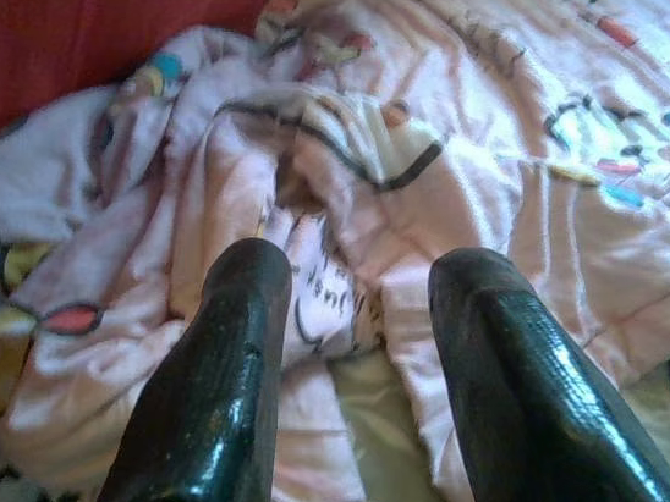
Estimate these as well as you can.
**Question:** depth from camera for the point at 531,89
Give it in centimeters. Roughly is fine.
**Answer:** Roughly 60 centimeters.

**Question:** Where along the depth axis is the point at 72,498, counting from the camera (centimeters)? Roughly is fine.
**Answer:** The point at 72,498 sits about 31 centimeters away.

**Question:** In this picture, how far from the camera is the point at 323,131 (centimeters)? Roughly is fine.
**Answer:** About 35 centimeters.

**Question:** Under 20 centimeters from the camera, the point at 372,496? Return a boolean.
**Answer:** false

